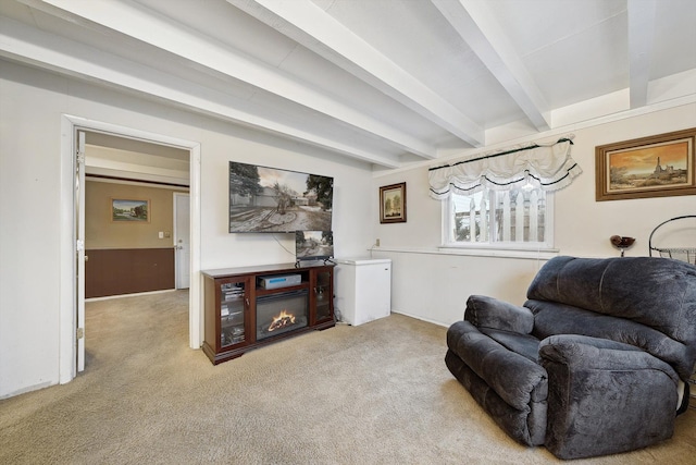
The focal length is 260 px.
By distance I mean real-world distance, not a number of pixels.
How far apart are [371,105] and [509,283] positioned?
2.35 metres

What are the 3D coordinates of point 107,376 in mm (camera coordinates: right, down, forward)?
(-1933, 1152, 2084)

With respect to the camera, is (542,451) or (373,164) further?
(373,164)

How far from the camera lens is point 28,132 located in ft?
6.20

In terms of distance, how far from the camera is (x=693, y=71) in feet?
6.38

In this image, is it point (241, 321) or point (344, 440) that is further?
point (241, 321)

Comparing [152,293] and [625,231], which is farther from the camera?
[152,293]

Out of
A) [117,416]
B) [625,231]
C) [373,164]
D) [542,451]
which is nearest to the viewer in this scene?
[542,451]

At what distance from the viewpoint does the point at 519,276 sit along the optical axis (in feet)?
9.02

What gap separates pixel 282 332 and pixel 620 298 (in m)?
2.79

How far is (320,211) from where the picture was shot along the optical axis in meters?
3.34

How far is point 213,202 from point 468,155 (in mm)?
3022

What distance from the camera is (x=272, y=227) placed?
9.71 ft

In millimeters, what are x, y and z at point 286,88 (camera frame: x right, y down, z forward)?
(-477, -1115, 2018)

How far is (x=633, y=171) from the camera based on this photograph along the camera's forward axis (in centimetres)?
216

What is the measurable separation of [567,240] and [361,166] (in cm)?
281

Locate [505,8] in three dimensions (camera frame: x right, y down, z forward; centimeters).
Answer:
(87, -124, 144)

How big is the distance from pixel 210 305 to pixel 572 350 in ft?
8.81

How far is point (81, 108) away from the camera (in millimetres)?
2062

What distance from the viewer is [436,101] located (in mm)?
2334

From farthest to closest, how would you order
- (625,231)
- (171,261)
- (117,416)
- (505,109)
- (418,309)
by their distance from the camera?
(171,261), (418,309), (505,109), (625,231), (117,416)

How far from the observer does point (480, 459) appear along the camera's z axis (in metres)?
1.34

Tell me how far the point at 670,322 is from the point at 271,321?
117 inches
